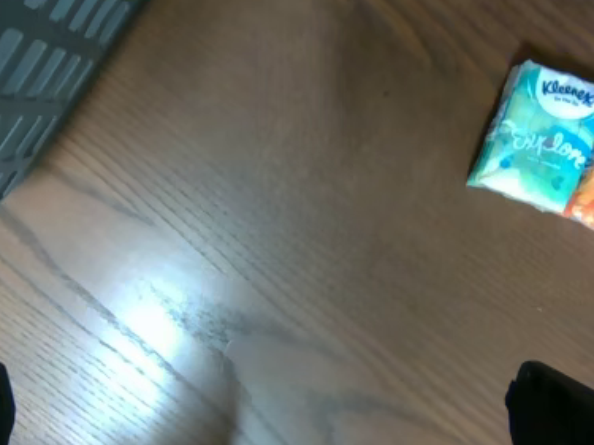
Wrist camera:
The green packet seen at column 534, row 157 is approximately 55 mm in width.
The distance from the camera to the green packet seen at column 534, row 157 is 284 mm.
